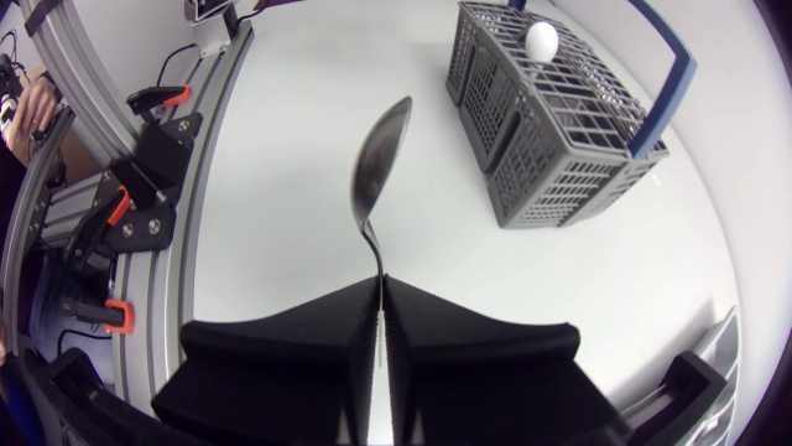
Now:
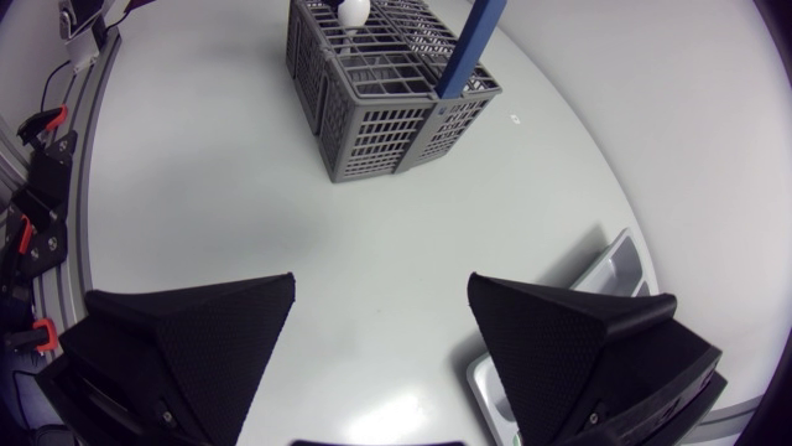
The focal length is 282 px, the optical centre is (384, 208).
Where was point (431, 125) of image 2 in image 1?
[613, 184]
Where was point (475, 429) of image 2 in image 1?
out of view
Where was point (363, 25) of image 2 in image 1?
[550, 62]
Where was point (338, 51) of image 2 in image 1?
[537, 87]
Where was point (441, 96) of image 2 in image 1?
[633, 155]
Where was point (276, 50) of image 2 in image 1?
[434, 72]
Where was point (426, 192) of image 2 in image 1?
[583, 251]
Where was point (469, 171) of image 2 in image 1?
[620, 232]
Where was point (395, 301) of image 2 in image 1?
hidden
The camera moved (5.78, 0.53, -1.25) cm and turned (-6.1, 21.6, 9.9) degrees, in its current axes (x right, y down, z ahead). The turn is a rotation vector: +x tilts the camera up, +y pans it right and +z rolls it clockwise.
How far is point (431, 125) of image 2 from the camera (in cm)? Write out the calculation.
Match in image 1: (613, 184)
Lens distortion: too large to triangulate
Depth: about 21.9 cm
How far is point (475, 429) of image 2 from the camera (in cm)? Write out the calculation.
Match in image 1: out of view, so can't triangulate
Depth: about 20.4 cm
